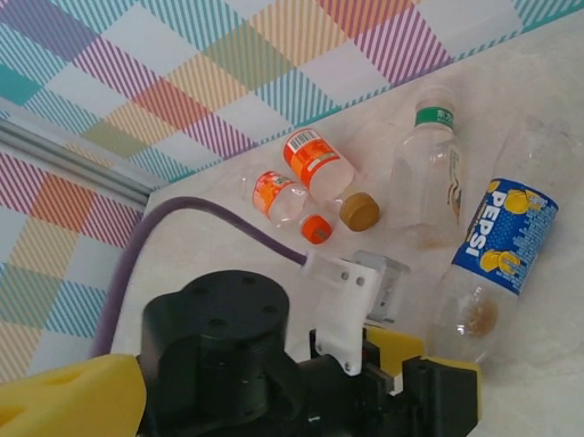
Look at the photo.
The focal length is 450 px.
[request] To keep clear of the green cap at (x=434, y=114), which way should the gripper head, left or right, from the camera's view?
[reply] left
[request] Which direction, right or left in the image, do you nudge the blue-capped Pepsi bottle at (x=479, y=289) to move it nearer the tan cap at (x=360, y=209)?
[reply] left
[request] Of the blue-capped Pepsi bottle at (x=479, y=289) or the tan cap at (x=360, y=209), which would a right-moving sweep hit last?
[reply] the blue-capped Pepsi bottle
[request] In a top-bottom mirrored copy of this photo, which side shows the green cap at (x=434, y=114), right or left?
[reply] right
